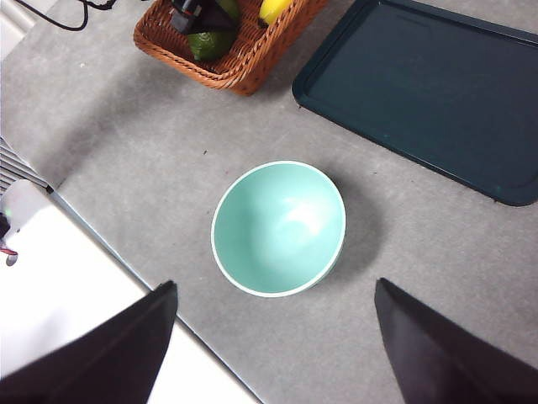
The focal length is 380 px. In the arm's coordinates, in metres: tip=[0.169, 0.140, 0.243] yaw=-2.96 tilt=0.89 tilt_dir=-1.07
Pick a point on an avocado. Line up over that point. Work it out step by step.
Avocado: pixel (207, 44)
Where the gripper would land: (372, 352)
Offset right in the image ~ -0.148 m
Offset up in the image ~ 0.335 m
Image right, in the arm's axes = (cos(yaw), sin(yaw)) = (cos(-2.96), sin(-2.96)) = (-0.984, -0.181)
Image up, in the arm's axes = (-sin(yaw), cos(yaw)) = (0.181, -0.984)
Move = offset right * image right + offset up * image up = -0.148 * (-0.984, -0.181) + 0.335 * (0.181, -0.984) = (0.206, -0.303) m
Target = tip + move = (0.169, 0.140) + (0.206, -0.303) = (0.375, -0.163) m
Distance to move = sqrt(0.206**2 + (-0.303)**2) = 0.366 m
Lined up already (within 0.02 m)? 0.366 >= 0.02, so no
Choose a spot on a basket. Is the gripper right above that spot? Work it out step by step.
Basket: pixel (244, 67)
Where the gripper would land: (372, 352)
Offset right in the image ~ -0.091 m
Offset up in the image ~ 0.265 m
Image right, in the arm's axes = (cos(yaw), sin(yaw)) = (cos(-2.96), sin(-2.96)) = (-0.984, -0.181)
Image up, in the arm's axes = (-sin(yaw), cos(yaw)) = (0.181, -0.984)
Move = offset right * image right + offset up * image up = -0.091 * (-0.984, -0.181) + 0.265 * (0.181, -0.984) = (0.138, -0.244) m
Target = tip + move = (0.169, 0.140) + (0.138, -0.244) = (0.307, -0.104) m
Distance to move = sqrt(0.138**2 + (-0.244)**2) = 0.280 m
Lined up (within 0.02 m)? 0.280 >= 0.02, so no
